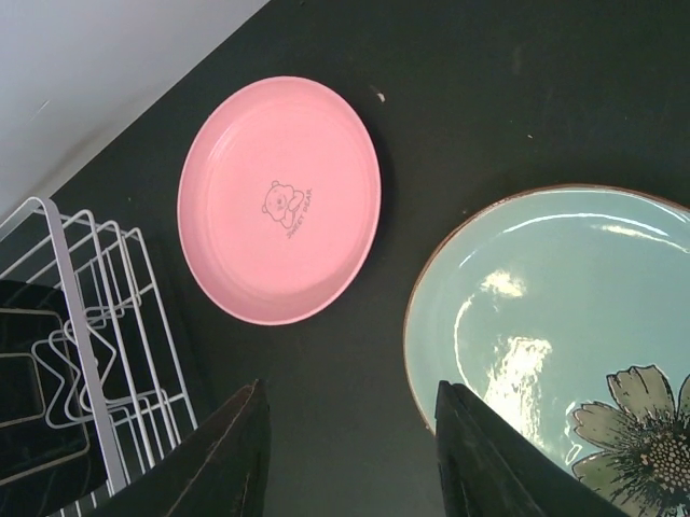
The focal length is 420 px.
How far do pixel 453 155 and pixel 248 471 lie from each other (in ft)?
0.877

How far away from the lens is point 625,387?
243mm

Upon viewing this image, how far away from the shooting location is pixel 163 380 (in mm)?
427

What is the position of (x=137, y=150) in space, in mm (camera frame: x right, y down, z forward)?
(-220, -119, 455)

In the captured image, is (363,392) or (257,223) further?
(257,223)

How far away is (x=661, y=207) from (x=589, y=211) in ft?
0.112

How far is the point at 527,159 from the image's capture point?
0.277 meters

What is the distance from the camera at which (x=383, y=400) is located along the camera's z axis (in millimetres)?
321

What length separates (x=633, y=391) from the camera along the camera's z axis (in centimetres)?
24.1

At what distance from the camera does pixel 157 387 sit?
0.376 metres

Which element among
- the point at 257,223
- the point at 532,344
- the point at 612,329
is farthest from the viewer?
the point at 257,223

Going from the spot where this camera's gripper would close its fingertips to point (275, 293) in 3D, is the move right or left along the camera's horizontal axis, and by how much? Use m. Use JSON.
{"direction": "left", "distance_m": 0.058}

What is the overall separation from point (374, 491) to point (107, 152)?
448 mm

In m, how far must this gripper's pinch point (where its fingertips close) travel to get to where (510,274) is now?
0.208

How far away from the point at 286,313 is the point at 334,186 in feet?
0.356

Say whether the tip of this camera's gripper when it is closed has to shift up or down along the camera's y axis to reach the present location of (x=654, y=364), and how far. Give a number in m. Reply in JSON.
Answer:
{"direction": "down", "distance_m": 0.026}

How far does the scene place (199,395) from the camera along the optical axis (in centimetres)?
40.6

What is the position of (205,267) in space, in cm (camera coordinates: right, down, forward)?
(-12.2, 0.7, 38.1)

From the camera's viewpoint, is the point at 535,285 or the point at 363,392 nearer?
the point at 535,285

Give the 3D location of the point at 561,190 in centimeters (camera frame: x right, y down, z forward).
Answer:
(13.1, -4.1, 24.8)

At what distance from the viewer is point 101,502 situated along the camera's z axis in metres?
0.446

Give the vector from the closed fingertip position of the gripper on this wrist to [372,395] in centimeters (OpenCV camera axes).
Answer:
(2.2, 7.1, 22.9)

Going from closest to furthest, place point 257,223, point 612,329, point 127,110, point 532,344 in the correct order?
point 612,329 < point 532,344 < point 257,223 < point 127,110

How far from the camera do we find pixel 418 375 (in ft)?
0.946

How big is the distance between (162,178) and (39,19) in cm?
15.9

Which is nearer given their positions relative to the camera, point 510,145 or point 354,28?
point 510,145

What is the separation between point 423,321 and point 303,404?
0.134 m
